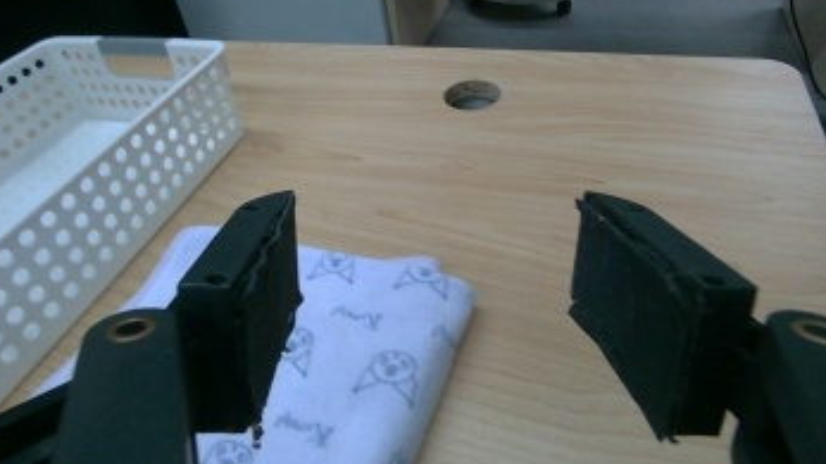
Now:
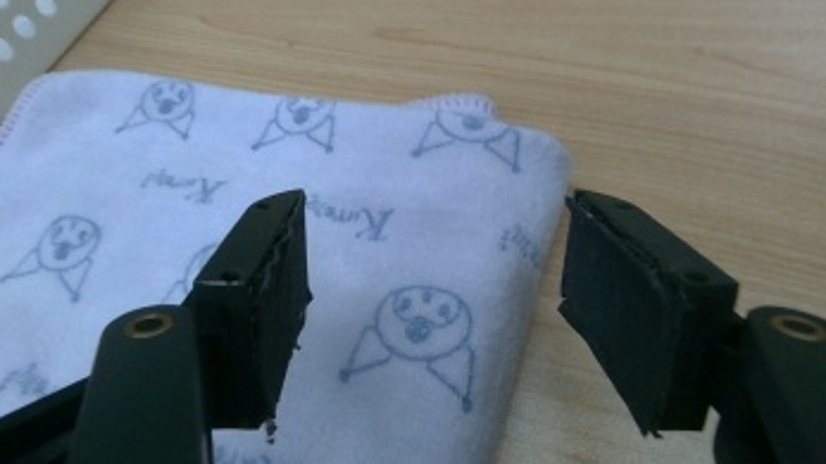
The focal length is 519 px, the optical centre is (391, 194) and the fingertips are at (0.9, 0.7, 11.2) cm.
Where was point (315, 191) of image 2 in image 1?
[342, 303]
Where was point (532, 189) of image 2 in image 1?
[452, 308]
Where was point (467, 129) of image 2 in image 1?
[422, 275]
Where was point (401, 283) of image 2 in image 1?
[384, 349]
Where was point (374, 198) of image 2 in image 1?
[373, 308]
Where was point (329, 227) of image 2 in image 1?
[350, 322]
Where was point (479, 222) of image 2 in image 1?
[424, 322]
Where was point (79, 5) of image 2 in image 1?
[193, 177]
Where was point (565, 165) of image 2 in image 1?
[471, 297]
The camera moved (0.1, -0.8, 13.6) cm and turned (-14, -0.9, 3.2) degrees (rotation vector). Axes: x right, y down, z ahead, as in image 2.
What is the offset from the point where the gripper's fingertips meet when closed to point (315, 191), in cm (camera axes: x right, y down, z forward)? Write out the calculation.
Match in image 1: (342, 303)
Lens distortion: small
With the camera's turn undone = (342, 303) rotated by (14, 0.9, -3.2) degrees = (354, 177)
Shift in x = 354 - 315 = 39 px
Pixels from centre = 354 - 391 = -37 px
Depth = (focal length * move right - pixels from centre * move ahead) / shift = (519 * 0.1 - (-37) * 13.6) / 39 = (51.9 - (-503.2)) / 39 = 555.1 / 39 = 14.2 cm
Right of the camera = (x - centre x) * depth / focal length = (315 - 391) * 14.2 / 519 = -2.1 cm
Down from the camera = (y - centre y) * depth / focal length = (191 - 194) * 14.2 / 519 = -0.1 cm
Offset = (right, down, depth) - fingertips = (-2.1, -0.1, 14.2) - (0.9, 0.7, 11.2) = (-3.0, -0.8, 3.0) cm
Between the fingers? no
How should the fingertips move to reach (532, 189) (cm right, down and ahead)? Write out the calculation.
Match in image 1: (452, 308)
Lens distortion: small
With the camera's turn undone = (452, 308) rotated by (14, 0.9, -3.2) degrees = (462, 176)
Shift in x = 462 - 532 = -70 px
Pixels from centre = 462 - 391 = 71 px
Depth = (focal length * move right - pixels from centre * move ahead) / shift = (519 * 0.1 - 71 * 13.6) / (-70) = (51.9 - 965.6) / (-70) = -913.7 / (-70) = 13.1 cm
Right of the camera = (x - centre x) * depth / focal length = (532 - 391) * 13.1 / 519 = 3.6 cm
Down from the camera = (y - centre y) * depth / focal length = (189 - 194) * 13.1 / 519 = -0.1 cm
Offset = (right, down, depth) - fingertips = (3.6, -0.1, 13.1) - (0.9, 0.7, 11.2) = (2.7, -0.8, 1.9) cm
Between the fingers? no
